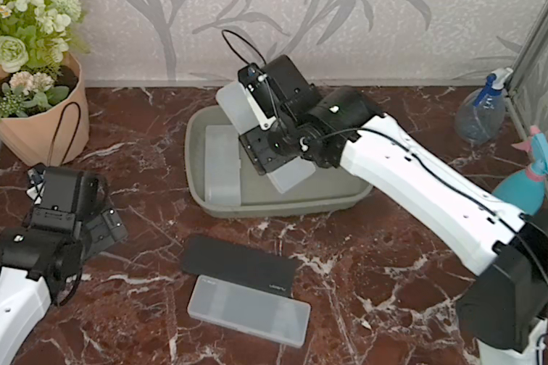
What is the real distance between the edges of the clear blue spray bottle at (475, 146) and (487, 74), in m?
0.179
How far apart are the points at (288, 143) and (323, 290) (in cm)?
38.0
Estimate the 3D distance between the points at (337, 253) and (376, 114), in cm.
45.8
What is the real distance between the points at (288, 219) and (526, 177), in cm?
42.2
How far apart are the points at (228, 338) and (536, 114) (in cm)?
85.7
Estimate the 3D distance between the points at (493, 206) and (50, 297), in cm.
45.2
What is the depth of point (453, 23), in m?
1.157
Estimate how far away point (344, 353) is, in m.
0.854
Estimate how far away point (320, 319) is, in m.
0.891
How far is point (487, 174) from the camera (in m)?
1.079
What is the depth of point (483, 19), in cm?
115.1
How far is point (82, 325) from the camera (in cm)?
88.2
